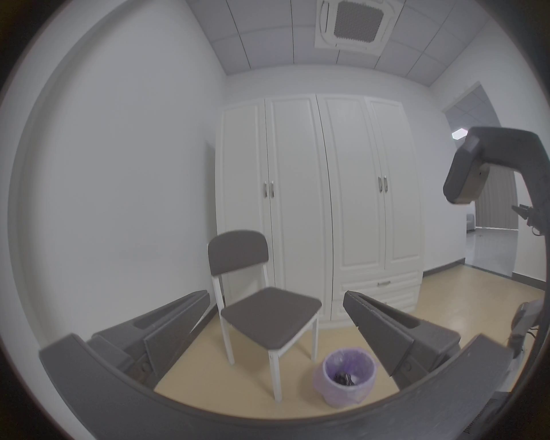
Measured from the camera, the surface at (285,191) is 96 cm away.
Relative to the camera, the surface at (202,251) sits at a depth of 116 cm.
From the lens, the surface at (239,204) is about 100 cm away.
